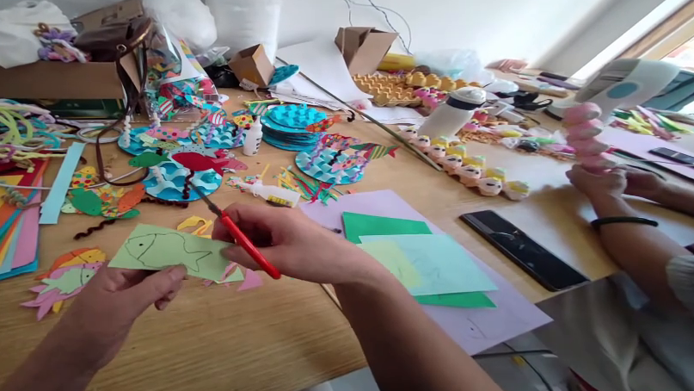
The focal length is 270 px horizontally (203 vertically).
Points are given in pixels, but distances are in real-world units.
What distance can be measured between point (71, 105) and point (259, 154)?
0.433 m

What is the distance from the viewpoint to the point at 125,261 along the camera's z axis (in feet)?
0.538

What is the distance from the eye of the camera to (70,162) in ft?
1.104

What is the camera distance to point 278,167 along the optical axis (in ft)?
1.766

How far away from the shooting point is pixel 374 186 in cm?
59.2

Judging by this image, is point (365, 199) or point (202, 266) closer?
point (202, 266)

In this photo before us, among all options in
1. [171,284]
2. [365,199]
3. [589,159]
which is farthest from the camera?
[589,159]

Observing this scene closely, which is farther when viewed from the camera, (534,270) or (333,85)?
(333,85)

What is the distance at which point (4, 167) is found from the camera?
280 mm

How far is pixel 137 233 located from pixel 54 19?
2.024 feet

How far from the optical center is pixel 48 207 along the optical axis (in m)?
0.279

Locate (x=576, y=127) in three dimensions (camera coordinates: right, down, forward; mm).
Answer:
(448, -199, 747)

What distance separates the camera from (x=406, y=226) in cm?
52.4

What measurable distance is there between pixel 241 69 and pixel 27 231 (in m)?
0.762

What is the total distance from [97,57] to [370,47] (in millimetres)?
990

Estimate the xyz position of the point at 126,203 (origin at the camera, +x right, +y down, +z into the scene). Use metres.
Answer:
(-0.331, 0.025, 0.340)

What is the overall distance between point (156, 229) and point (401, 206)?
449mm

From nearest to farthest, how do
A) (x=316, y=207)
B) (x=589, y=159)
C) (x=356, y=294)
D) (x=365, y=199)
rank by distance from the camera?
(x=356, y=294) → (x=316, y=207) → (x=365, y=199) → (x=589, y=159)

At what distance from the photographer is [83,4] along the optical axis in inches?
21.25

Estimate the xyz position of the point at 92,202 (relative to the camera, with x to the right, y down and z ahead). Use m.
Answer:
(-0.379, 0.024, 0.318)

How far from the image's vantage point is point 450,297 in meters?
0.442

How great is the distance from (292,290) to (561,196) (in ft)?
2.354
